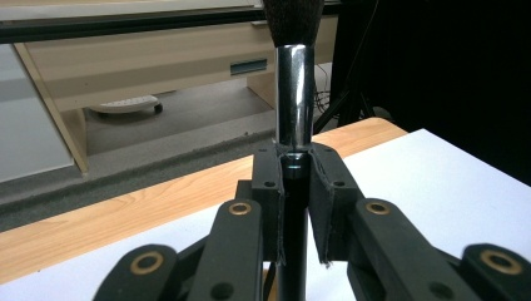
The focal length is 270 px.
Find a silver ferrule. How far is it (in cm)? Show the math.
Location: (296, 84)
Edge pixels: (294, 45), (294, 177)
Apparent size = 177 − 45 = 132 px
True size ≈ 3.9 cm
Distance = focal length × true size / apparent size = 270 × 3.9 / 132 = 8.0 cm
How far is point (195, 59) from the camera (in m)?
1.290
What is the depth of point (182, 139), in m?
1.548
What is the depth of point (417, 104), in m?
1.241
